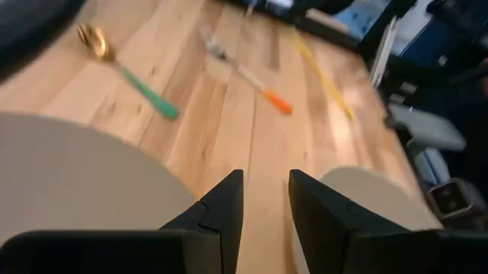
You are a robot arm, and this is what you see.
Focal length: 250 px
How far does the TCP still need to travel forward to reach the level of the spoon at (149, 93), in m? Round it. 0.21
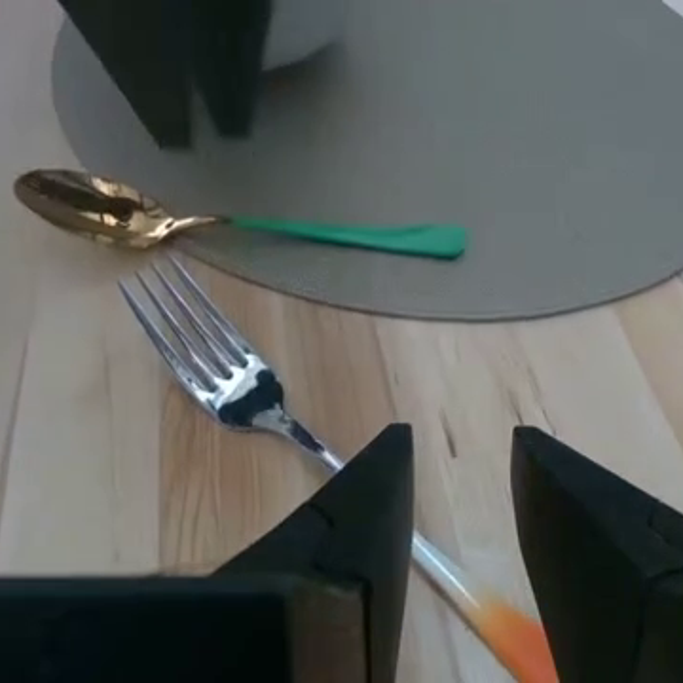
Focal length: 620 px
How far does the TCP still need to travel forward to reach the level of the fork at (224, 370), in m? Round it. 0.10
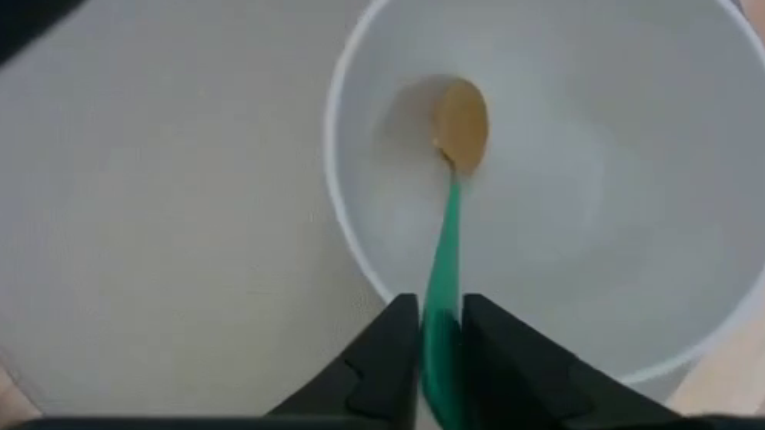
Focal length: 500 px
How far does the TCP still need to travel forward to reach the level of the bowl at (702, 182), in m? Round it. 0.09
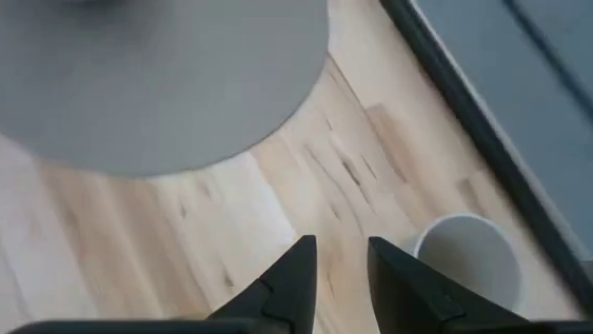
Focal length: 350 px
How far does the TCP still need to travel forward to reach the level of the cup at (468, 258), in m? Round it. 0.14
